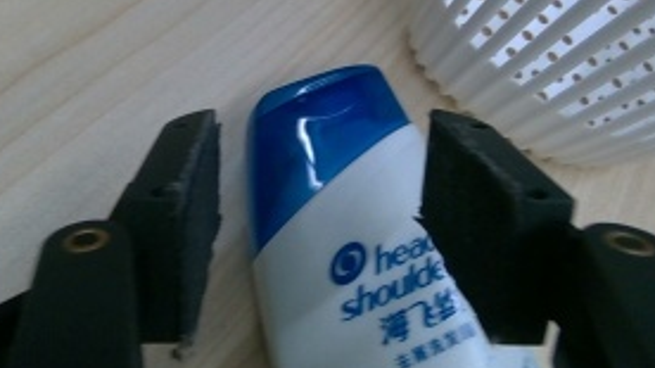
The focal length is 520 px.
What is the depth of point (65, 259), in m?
0.063
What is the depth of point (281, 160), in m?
0.131
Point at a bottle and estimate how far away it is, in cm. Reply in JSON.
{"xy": [373, 333], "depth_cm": 11.3}
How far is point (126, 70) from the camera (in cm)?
16.2
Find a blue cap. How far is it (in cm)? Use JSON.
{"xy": [323, 117], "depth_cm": 13.4}
